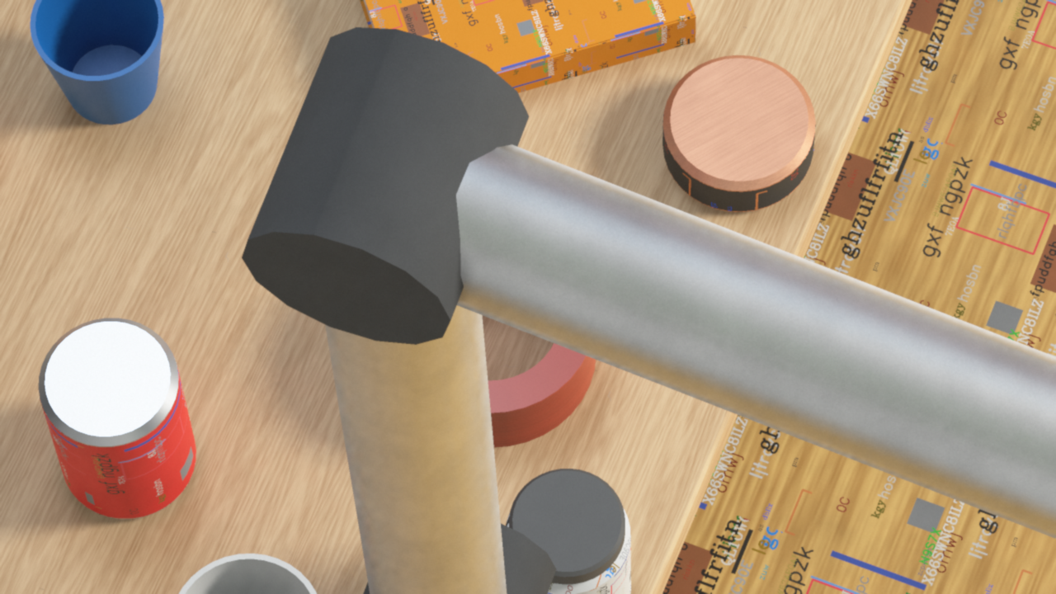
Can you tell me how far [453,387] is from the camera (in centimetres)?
187.0

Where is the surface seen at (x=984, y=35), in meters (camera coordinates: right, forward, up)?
(0.361, 3.510, 0.206)

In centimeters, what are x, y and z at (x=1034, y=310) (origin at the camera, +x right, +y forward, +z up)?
(38.9, 341.0, -1.0)

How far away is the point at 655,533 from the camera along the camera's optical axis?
2409 mm

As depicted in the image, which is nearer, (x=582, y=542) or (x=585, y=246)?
(x=585, y=246)

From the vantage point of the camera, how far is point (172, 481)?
2.397 metres

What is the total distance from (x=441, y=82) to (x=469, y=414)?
0.226m

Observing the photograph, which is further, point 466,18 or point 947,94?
point 947,94

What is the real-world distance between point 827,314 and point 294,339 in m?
0.774

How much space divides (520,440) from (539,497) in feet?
0.405

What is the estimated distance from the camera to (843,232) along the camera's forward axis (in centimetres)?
344.1

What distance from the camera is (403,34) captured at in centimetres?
173.5

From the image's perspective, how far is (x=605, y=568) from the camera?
2303mm

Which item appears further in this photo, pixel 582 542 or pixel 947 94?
pixel 947 94

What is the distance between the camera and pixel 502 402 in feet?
7.846

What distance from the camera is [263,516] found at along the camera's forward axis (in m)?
2.419

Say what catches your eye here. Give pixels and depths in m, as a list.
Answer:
- cup (101,54): 2.536 m
